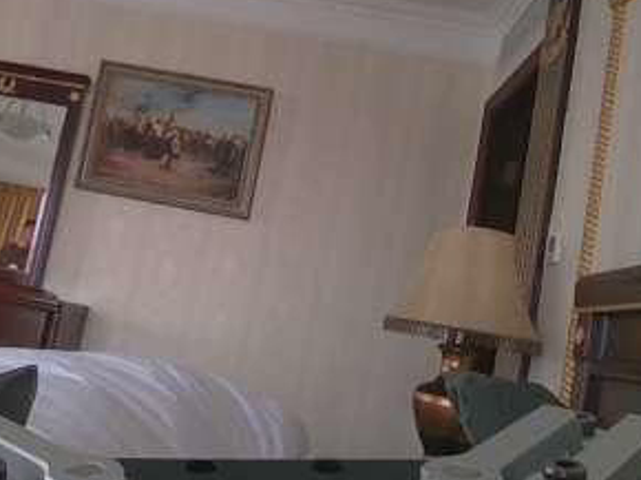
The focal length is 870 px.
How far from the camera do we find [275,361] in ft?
12.337

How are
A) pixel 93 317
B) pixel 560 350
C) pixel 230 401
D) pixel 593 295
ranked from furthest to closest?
pixel 93 317 > pixel 560 350 > pixel 593 295 > pixel 230 401

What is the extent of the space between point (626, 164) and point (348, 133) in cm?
187.1

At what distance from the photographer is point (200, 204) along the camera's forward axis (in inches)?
150.04

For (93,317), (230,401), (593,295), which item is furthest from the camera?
(93,317)

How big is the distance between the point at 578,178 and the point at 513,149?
1.264 m

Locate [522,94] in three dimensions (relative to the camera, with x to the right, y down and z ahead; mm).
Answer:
(764, -563, 3413)

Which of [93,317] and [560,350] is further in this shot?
[93,317]

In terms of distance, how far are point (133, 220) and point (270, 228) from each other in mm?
609

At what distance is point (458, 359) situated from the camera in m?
2.533

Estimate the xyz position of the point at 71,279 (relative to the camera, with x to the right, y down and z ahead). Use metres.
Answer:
(-1.099, 0.177, 3.745)

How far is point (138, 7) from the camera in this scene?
153.23 inches

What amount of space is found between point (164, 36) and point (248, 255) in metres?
1.081

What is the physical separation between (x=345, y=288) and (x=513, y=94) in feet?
3.505

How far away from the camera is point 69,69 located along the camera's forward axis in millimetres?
3844

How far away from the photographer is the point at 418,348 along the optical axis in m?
3.798

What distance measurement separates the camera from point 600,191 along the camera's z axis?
7.521ft

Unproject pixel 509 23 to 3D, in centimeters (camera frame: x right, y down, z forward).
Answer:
(80.1, -93.3, 379.1)

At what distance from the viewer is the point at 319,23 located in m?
3.933

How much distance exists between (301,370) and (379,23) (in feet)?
5.214

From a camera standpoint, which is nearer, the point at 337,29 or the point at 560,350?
the point at 560,350

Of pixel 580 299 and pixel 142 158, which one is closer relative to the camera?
pixel 580 299

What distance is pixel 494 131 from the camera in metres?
3.741
